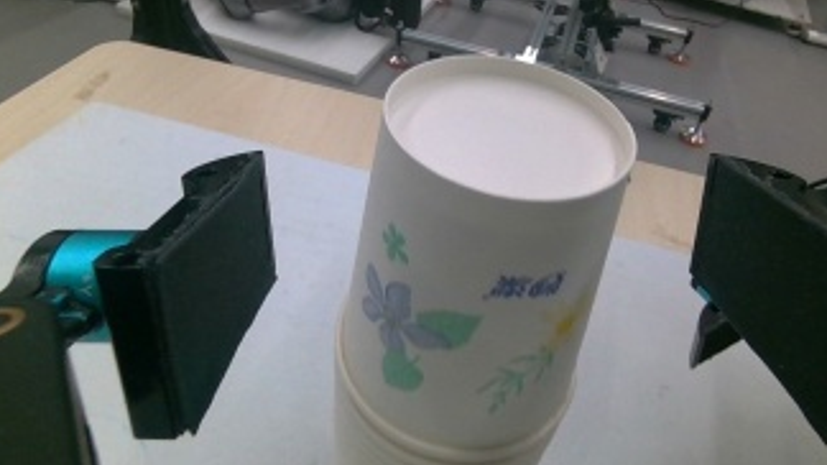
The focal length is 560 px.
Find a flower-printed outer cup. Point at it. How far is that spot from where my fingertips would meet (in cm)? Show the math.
Where the fingertips would meet: at (481, 215), depth ≈ 11.4 cm
Flower-printed outer cup: at (506, 146), depth ≈ 11.5 cm
Ahead = object depth - fingertip depth = 11.5 - 11.4 = 0.1 cm
Right of the fingertips ≈ 0.5 cm
Down from the fingertips ≈ -1.4 cm
Distance = √(ahead² + right² + down²) = √(0.1² + 0.5² + (-1.4)²) = 1.5 cm
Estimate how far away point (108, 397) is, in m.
0.240
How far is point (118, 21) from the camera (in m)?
1.741
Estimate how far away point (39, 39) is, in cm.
161.0
